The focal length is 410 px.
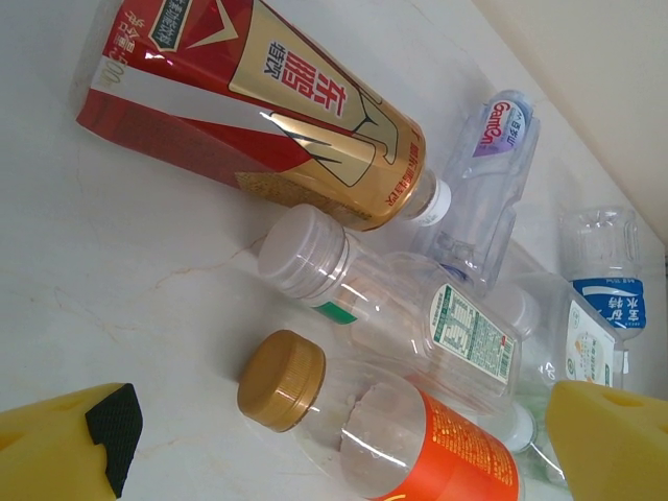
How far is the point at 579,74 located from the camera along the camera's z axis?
16.81 inches

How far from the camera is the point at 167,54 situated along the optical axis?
0.12m

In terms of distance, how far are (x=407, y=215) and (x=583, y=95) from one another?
35.4 cm

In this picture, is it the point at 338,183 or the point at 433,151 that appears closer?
the point at 338,183

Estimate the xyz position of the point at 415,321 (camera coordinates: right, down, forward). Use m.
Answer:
(0.038, 0.034, 0.192)

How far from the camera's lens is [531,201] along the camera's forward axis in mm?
399

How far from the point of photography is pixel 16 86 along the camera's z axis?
15.1 cm

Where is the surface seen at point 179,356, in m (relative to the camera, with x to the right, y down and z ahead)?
(-0.067, 0.046, 0.175)

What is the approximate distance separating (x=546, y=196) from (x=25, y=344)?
0.44m

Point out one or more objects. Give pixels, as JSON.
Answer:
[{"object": "clear white-capped bottle", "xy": [402, 308]}]

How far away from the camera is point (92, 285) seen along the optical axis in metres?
0.16

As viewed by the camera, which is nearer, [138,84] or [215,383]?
[138,84]

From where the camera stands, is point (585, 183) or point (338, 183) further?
point (585, 183)

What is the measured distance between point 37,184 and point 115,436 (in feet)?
0.36

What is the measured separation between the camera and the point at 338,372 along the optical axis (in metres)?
0.20

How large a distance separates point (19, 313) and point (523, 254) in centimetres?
36.9

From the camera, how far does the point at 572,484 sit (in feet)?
0.28

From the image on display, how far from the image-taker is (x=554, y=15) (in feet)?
1.23
